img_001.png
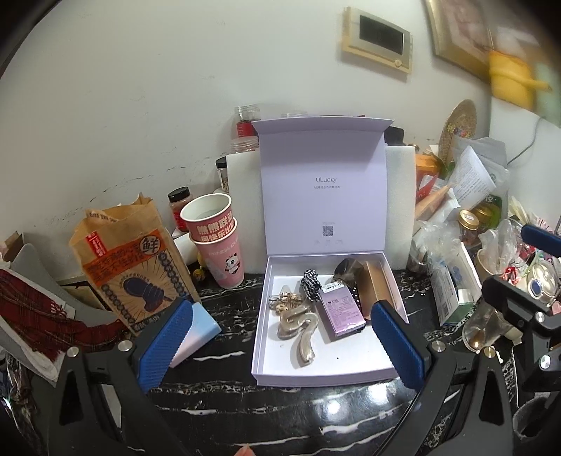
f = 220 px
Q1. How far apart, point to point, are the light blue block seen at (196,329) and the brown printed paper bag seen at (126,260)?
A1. 160 millimeters

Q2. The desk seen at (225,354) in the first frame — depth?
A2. 310 millimeters

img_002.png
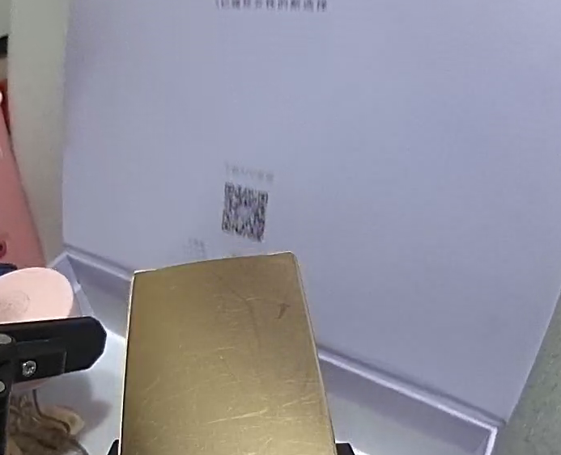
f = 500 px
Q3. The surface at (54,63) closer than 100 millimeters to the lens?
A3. nope

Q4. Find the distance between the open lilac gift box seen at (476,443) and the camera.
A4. 156 millimeters

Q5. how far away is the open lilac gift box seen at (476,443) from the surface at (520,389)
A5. 28 millimeters

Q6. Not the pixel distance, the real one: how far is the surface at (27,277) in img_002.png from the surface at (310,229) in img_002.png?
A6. 106 millimeters

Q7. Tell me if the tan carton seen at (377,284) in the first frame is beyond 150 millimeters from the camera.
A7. yep

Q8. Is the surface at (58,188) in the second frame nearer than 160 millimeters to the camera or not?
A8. nope

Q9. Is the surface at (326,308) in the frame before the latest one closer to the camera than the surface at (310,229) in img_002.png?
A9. nope

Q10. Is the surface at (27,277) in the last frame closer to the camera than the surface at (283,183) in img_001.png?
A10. yep

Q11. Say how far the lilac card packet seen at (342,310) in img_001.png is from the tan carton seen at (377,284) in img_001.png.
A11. 77 millimeters

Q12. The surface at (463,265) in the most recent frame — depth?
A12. 148 millimeters

